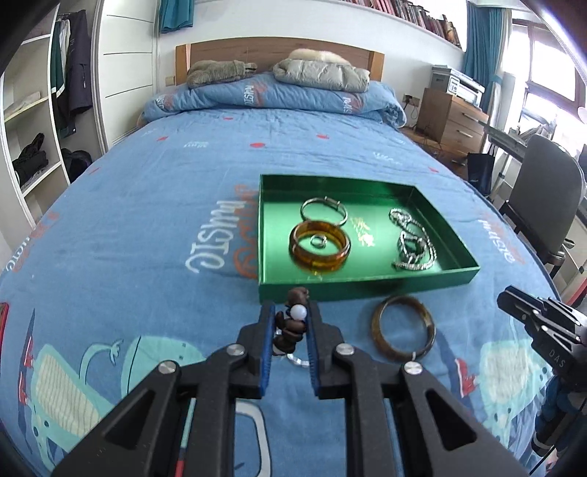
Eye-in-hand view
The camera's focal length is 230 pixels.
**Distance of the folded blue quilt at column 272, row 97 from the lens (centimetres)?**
I'd say 100.6 cm.

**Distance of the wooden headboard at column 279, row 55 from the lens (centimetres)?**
I'd say 116.7 cm.

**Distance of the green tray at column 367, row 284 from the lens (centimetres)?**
I'd say 21.4 cm.

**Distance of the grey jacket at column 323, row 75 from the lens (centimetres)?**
I'd say 95.2 cm.

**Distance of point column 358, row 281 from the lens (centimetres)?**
I'd say 20.8 cm.

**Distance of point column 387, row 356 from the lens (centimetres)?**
I'd say 18.4 cm.

